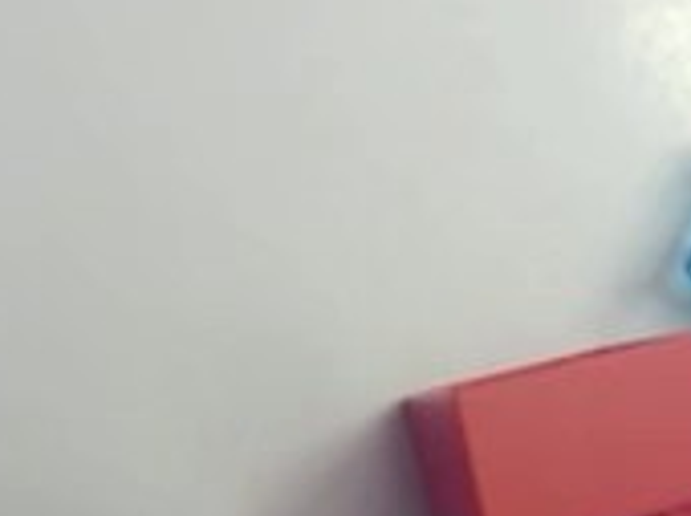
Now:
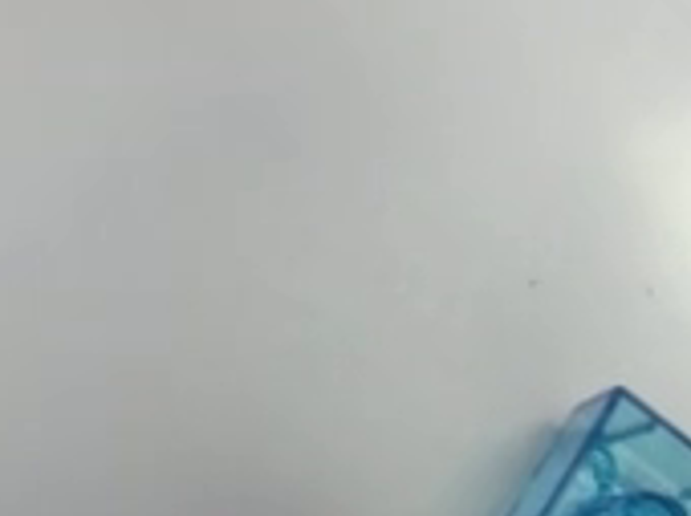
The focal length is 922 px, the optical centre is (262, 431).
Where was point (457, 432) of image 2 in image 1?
[642, 142]
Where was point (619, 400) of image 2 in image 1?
out of view
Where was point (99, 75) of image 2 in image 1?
out of view
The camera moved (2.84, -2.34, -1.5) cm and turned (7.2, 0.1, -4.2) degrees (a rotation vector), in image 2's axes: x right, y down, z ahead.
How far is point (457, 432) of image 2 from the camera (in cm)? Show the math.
In image 1: (642, 142)
Lens distortion: too large to triangulate
Depth ≈ 14.6 cm
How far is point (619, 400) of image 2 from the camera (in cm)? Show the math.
In image 1: out of view, so can't triangulate
Depth ≈ 12.4 cm
